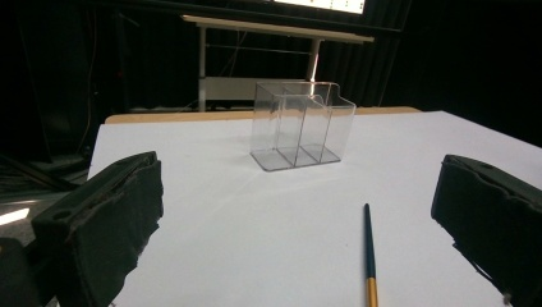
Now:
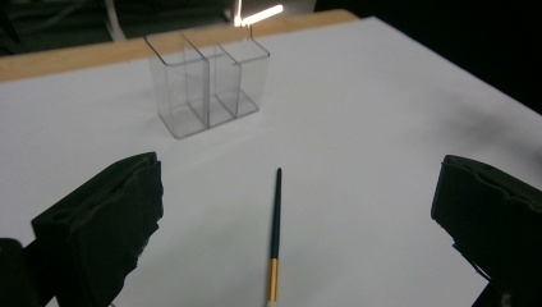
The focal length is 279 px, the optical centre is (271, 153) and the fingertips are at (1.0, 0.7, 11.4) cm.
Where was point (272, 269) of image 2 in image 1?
[371, 288]
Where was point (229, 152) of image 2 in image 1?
[314, 187]
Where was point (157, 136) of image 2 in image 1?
[248, 167]
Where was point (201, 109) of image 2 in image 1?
[289, 154]
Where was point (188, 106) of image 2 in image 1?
[277, 151]
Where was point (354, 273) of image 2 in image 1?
out of view
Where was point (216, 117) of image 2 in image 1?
[302, 160]
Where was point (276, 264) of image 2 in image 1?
[374, 283]
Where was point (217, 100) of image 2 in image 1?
[303, 150]
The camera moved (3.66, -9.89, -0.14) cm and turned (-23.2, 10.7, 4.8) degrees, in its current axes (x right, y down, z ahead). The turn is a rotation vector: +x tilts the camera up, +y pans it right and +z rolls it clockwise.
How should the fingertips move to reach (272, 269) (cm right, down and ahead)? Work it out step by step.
In image 1: (371, 288)
Lens distortion: small
Corrected for the turn = (371, 288) rotated by (23.2, -10.7, -4.8) degrees = (313, 157)
Shift in y = 157 - 269 = -112 px
Pixels from centre = 157 - 153 = 4 px
Depth = (focal length * move down - pixels from centre * move ahead) / shift = (279 * (-9.89) - 4 * (-0.14)) / (-112) = (-2759.31 - (-0.56)) / (-112) = -2758.75 / (-112) = 24.6 cm
Right of the camera = (x - centre x) * depth / focal length = (272 - 271) * 24.6 / 279 = 0.1 cm
Down from the camera = (y - centre y) * depth / focal length = (269 - 153) * 24.6 / 279 = 10.2 cm
From the fingertips = (right, down, depth) - fingertips = (0.1, 10.2, 24.6) - (1.0, 0.7, 11.4) = (-0.9, 9.5, 13.2) cm
Between the fingers? no
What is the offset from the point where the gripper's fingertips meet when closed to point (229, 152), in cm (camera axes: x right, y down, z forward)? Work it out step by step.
In image 1: (314, 187)
Lens distortion: small
Corrected for the turn = (314, 187) rotated by (23.2, -10.7, -4.8) degrees = (259, 70)
Shift in y = 70 - 152 = -82 px
Pixels from centre = 70 - 153 = -83 px
Depth = (focal length * move down - pixels from centre * move ahead) / shift = (279 * (-9.89) - (-83) * (-0.14)) / (-82) = (-2759.31 - 11.62) / (-82) = -2770.93 / (-82) = 33.8 cm
Right of the camera = (x - centre x) * depth / focal length = (229 - 271) * 33.8 / 279 = -5.1 cm
Down from the camera = (y - centre y) * depth / focal length = (152 - 153) * 33.8 / 279 = -0.1 cm
From the fingertips = (right, down, depth) - fingertips = (-5.1, -0.1, 33.8) - (1.0, 0.7, 11.4) = (-6.1, -0.8, 22.4) cm
Between the fingers? no
